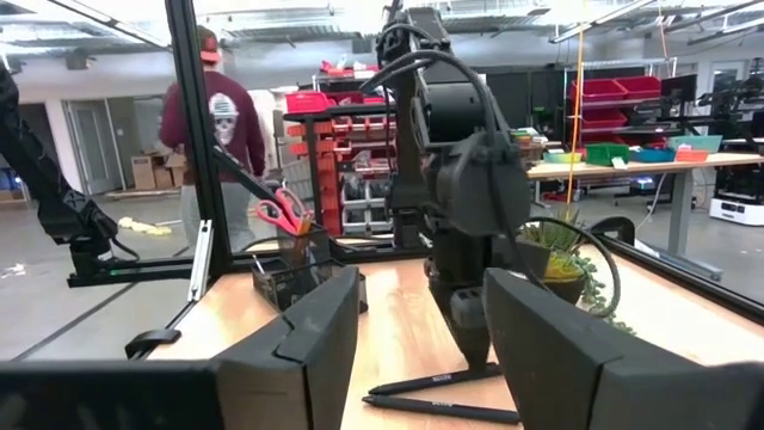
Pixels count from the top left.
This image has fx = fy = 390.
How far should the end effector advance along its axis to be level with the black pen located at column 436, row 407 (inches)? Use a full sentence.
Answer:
Depth-wise, along the approach, the black pen located at column 436, row 407 lies in front of the fingers by 6.5 in.
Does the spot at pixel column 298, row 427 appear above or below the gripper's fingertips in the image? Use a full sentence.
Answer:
In the image, the spot at pixel column 298, row 427 is below the gripper's fingertips.
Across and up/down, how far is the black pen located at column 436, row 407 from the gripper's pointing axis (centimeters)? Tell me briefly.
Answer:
Go 3.6 cm to the right and 22.4 cm down.
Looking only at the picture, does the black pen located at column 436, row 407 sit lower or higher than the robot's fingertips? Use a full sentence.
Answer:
The black pen located at column 436, row 407 is lower in the picture.
